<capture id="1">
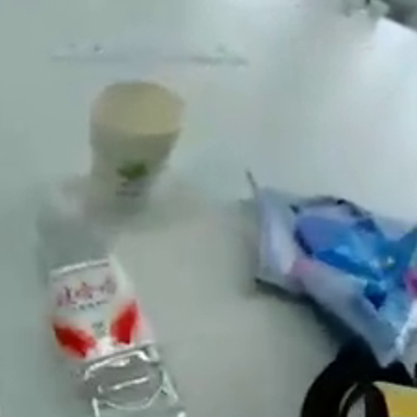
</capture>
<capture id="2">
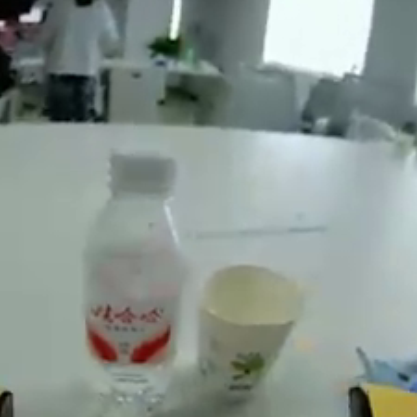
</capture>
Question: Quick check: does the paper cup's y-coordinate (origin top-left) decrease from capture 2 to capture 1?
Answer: yes

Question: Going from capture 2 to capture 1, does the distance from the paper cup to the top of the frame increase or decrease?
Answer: decrease

